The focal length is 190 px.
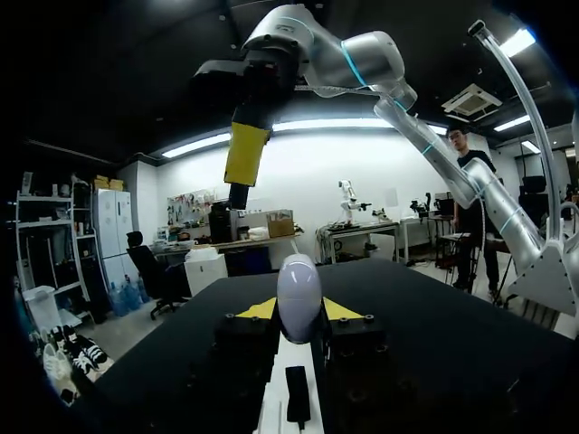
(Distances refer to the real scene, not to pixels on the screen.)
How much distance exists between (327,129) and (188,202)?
287.3cm

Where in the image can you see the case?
(298,297)

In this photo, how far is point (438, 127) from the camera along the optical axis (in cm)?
273.8

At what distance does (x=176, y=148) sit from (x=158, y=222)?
1532 millimetres

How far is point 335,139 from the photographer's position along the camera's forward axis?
312.9 centimetres

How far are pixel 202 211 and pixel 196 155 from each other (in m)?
1.14

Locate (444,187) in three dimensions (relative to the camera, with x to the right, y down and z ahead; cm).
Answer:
(296.8, -84.0, 313.0)

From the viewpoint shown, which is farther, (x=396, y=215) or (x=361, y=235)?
(x=361, y=235)

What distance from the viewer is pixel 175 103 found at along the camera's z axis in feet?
7.39

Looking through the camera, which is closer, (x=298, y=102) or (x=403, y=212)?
(x=298, y=102)

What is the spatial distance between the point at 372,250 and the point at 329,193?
1.18 meters

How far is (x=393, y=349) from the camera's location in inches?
8.35

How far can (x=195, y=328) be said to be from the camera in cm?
32.1

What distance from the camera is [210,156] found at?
10.147ft

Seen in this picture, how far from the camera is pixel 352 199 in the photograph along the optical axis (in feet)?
8.94

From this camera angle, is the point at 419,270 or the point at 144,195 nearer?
the point at 419,270

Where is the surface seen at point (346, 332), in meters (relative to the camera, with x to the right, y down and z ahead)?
(0.019, 0.045, 0.071)

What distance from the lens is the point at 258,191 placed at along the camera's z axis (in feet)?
10.21
